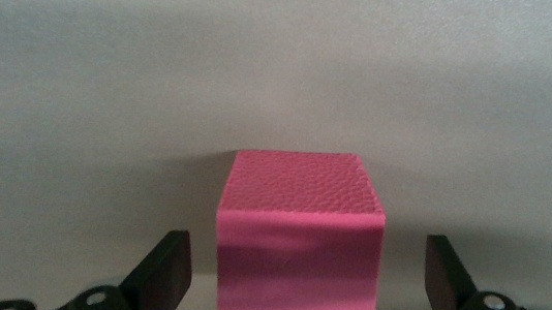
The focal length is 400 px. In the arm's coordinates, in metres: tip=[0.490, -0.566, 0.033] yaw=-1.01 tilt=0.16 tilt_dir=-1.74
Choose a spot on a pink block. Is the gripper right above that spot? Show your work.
Pink block: pixel (302, 218)
Where the gripper would land: (308, 255)
Gap right in the image ≈ -0.002 m
Gap up in the image ≈ 0.026 m
Image right, in the arm's axes = (cos(yaw), sin(yaw)) = (cos(-1.01), sin(-1.01)) = (0.532, -0.847)
Image up, in the arm's axes = (-sin(yaw), cos(yaw)) = (0.847, 0.532)
Move = gap right * image right + gap up * image up = -0.002 * (0.532, -0.847) + 0.026 * (0.847, 0.532) = (0.021, 0.016) m
Target = tip + move = (0.490, -0.566) + (0.021, 0.016) = (0.511, -0.550) m
Length of the move = sqrt(0.021^2 + 0.016^2) = 0.026 m
Lined up (within 0.02 m)? 0.026 >= 0.02, so no
